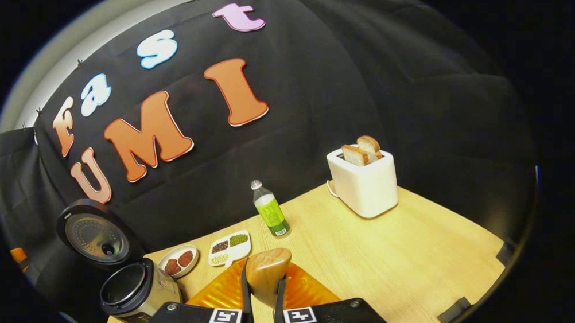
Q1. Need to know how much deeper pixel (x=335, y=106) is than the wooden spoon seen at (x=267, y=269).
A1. Around 669 mm

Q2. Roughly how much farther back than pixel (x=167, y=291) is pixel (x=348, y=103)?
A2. Around 514 mm

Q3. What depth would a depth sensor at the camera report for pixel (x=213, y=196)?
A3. Around 713 mm

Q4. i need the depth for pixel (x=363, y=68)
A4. Around 694 mm

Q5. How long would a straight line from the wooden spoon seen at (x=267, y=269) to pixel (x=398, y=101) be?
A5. Around 834 mm

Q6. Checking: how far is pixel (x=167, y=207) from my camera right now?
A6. Around 666 mm

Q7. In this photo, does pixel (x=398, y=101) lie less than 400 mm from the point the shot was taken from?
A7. No

